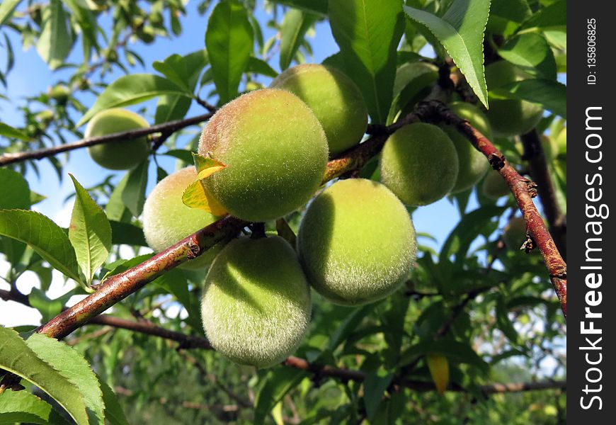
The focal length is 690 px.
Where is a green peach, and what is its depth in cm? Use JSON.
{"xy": [264, 154], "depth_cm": 20.9}
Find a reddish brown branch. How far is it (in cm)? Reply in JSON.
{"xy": [305, 364], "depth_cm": 38.3}
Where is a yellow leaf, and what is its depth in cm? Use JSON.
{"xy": [202, 199], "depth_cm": 22.3}
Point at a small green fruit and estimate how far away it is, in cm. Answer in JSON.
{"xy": [256, 301], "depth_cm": 23.2}
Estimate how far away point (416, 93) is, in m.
0.30
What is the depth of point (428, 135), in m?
0.26
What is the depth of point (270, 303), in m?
0.23
